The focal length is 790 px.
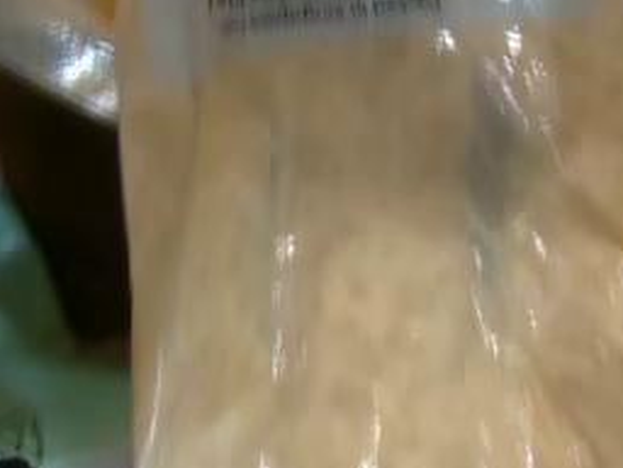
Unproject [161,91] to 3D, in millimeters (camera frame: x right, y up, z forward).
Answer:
(-20, 20, 115)

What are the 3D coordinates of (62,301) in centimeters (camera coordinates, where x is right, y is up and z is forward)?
(-4.6, -1.3, 15.7)

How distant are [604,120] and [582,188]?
0.01 metres

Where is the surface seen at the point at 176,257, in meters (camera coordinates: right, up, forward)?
(-0.019, -0.003, 0.119)

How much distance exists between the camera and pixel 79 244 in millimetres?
153

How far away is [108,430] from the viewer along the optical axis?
6.08 inches

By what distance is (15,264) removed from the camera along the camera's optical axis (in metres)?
0.15

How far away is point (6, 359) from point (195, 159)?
60 millimetres

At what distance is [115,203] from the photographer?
0.486 ft

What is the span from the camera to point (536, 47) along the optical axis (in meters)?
0.10

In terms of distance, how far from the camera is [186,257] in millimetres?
118

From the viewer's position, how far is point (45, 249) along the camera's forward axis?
6.08 inches

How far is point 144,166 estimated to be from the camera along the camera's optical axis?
0.12 meters

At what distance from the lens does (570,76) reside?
4.17 inches
